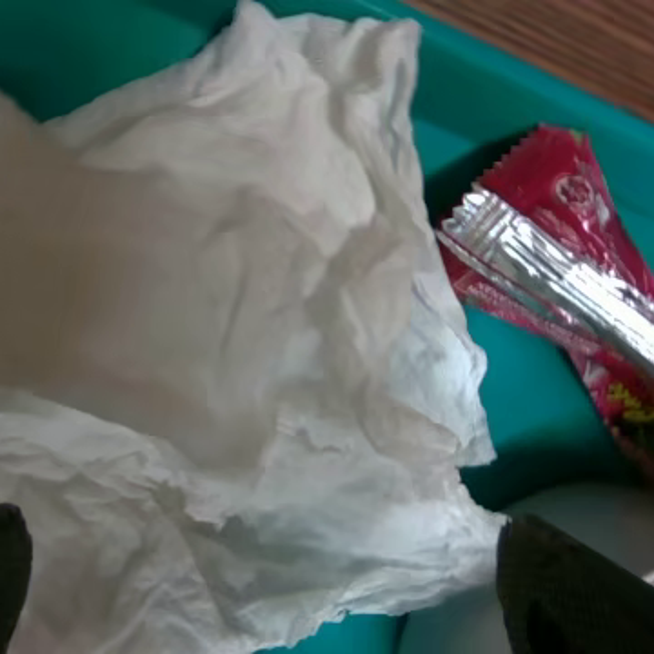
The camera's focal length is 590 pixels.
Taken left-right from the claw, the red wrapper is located 5.6cm to the right.
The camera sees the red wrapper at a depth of 11.7cm.
